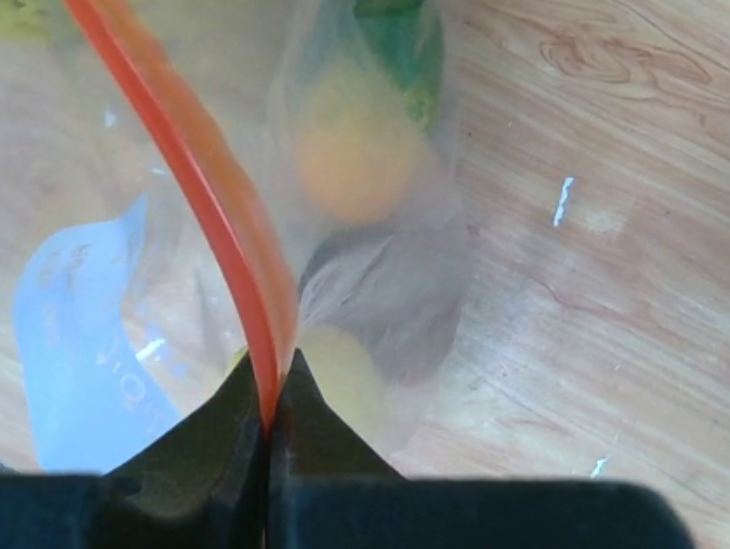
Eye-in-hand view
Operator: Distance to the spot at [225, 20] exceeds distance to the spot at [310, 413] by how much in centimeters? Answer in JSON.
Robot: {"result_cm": 25.2}
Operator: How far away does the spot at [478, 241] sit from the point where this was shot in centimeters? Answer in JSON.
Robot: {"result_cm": 36.5}
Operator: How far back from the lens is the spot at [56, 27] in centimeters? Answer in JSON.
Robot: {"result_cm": 37.3}
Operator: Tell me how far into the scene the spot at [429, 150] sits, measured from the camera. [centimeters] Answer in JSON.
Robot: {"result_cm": 35.7}
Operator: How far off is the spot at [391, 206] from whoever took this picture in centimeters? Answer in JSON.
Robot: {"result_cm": 35.7}
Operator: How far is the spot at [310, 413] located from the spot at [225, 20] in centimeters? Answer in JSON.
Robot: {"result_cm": 30.4}
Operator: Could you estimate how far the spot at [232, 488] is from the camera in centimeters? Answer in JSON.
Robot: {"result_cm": 7.4}
